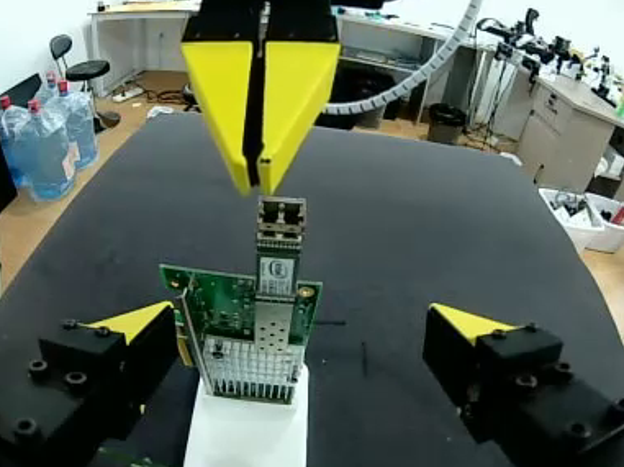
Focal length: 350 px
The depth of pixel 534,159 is 1.654 m.
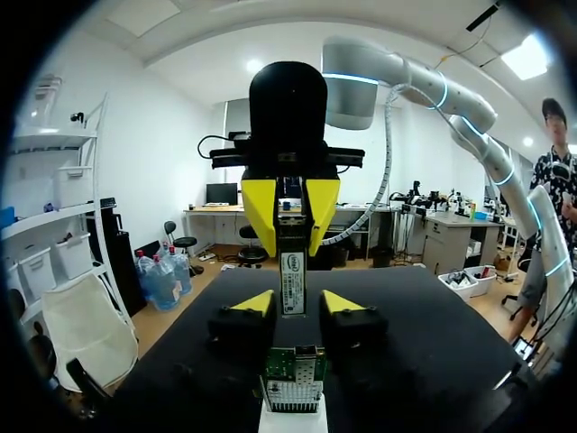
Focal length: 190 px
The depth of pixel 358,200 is 2.796 m.
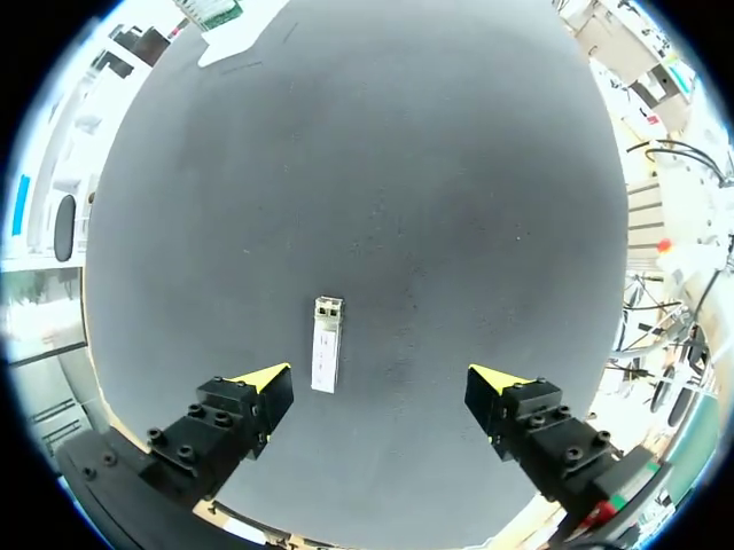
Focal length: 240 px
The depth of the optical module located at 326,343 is 0.126 m.
